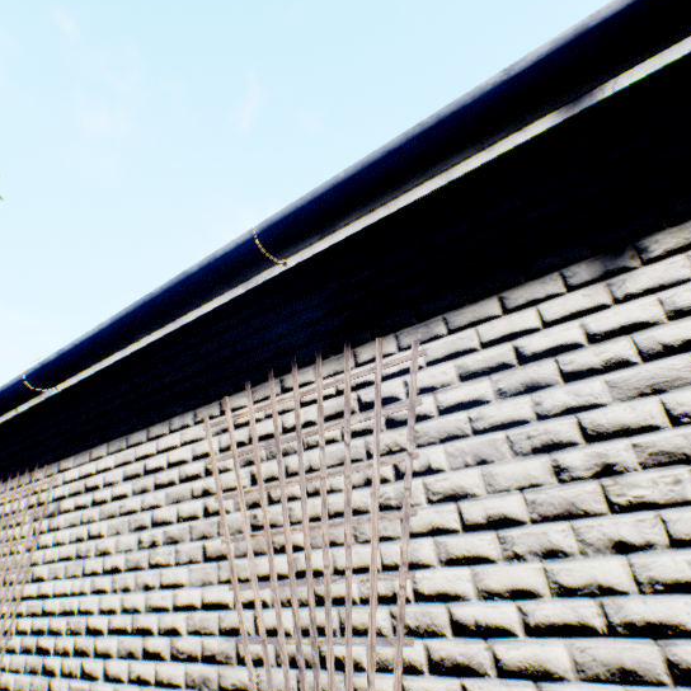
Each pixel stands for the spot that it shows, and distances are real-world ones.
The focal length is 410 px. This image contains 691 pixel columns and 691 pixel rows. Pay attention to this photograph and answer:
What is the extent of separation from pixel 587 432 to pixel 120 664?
114 inches

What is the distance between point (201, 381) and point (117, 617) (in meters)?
1.56

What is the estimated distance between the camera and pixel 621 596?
4.21 ft

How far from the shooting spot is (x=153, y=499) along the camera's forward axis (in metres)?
2.69

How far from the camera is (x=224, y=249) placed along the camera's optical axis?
2.32 m

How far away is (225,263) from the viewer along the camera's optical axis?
7.64 ft

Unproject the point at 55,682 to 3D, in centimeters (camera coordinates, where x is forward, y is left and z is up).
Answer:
(268, 194, -226)

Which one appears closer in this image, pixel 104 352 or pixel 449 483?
pixel 449 483

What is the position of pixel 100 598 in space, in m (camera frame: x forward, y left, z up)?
(2.68, 1.63, -1.69)

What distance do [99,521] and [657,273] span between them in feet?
11.9

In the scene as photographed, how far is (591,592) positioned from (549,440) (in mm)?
499

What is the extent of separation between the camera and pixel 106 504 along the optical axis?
2.97 m

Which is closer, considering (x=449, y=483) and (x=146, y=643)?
(x=449, y=483)

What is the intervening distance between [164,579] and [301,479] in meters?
1.18

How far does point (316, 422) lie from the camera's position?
2143 millimetres

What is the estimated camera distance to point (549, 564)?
1410mm

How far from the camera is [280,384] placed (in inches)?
93.3

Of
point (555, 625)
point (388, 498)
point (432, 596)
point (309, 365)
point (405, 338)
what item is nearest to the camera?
point (555, 625)

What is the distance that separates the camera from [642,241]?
5.12 feet

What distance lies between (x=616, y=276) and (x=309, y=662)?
2.06 metres

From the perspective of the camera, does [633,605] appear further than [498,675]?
No

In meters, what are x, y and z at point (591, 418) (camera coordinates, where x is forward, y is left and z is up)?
(1.47, -0.89, -0.27)

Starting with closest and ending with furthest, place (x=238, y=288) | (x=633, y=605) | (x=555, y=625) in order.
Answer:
(x=633, y=605) → (x=555, y=625) → (x=238, y=288)
